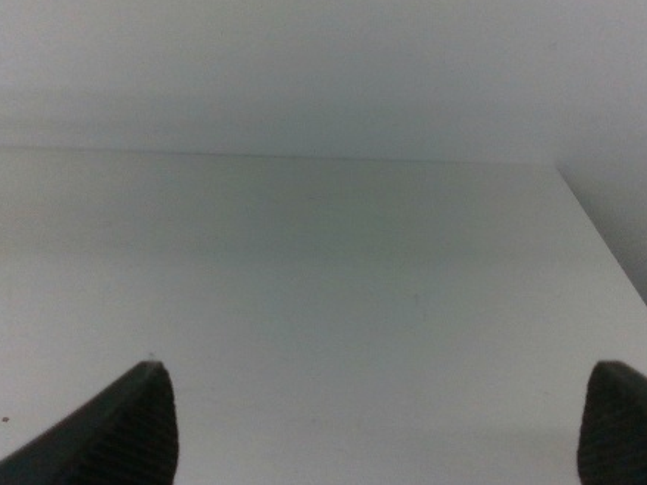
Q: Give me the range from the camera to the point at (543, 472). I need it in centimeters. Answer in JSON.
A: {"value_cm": 31}
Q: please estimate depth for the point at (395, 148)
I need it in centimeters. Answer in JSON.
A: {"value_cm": 64}
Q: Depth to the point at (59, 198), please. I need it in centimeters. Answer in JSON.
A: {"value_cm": 55}
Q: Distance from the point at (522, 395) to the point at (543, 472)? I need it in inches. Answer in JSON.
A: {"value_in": 2}
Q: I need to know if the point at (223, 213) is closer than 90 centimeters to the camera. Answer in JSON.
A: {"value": true}
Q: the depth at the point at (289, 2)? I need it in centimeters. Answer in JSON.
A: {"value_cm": 57}
